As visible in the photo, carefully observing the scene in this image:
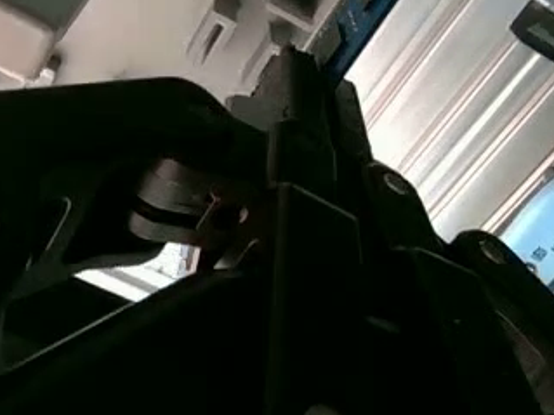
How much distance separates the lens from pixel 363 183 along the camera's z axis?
0.418 feet

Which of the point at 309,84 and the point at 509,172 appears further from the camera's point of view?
the point at 509,172

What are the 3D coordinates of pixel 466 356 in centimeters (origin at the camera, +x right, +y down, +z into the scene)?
(2.3, 1.8, 8.7)

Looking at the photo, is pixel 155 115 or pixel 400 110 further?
pixel 400 110

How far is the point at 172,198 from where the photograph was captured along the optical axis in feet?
0.37

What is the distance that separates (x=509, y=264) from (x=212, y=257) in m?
0.05

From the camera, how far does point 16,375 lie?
0.07 metres

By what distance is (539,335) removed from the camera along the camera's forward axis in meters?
0.11

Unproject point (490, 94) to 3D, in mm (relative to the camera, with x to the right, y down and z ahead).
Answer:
(132, -70, 423)

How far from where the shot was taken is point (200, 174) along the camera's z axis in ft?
0.36

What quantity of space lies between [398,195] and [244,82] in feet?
0.93

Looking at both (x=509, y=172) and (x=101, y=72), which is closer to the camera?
(x=101, y=72)

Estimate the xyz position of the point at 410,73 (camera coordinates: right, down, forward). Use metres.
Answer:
(0.081, -0.081, 0.415)

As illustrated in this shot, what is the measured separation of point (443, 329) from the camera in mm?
90

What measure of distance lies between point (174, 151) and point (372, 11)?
0.236 ft

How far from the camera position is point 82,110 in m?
0.10

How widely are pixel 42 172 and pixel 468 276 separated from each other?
0.203ft

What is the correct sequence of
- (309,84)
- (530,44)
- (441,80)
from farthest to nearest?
(441,80) → (530,44) → (309,84)

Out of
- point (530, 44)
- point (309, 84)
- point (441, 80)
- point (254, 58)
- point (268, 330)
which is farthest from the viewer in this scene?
point (441, 80)

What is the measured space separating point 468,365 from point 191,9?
0.33m

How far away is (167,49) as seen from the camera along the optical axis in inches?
15.68

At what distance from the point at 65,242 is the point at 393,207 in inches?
2.24

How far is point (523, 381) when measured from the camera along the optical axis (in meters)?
0.09
